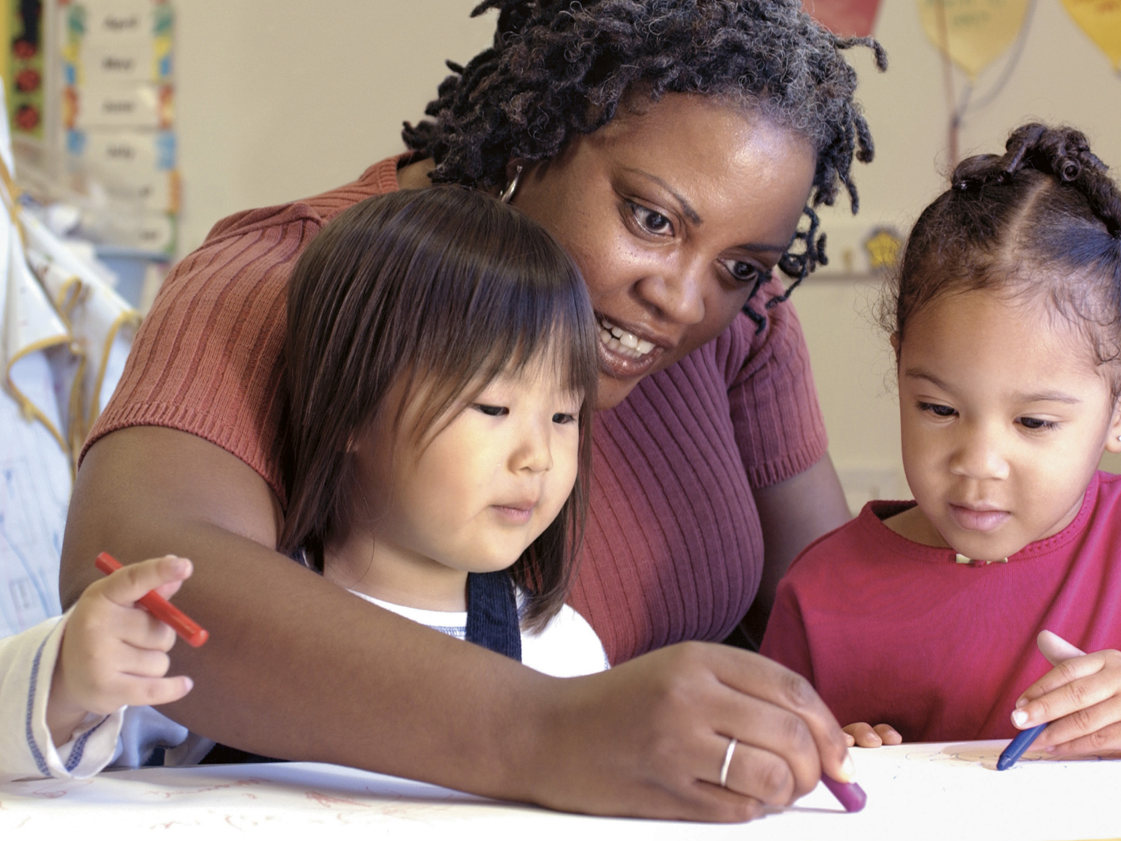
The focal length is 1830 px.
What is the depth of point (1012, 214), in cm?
145.4
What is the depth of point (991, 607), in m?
1.454
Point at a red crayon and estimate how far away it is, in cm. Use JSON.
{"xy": [159, 606], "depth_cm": 102.2}
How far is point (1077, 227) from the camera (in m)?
1.446
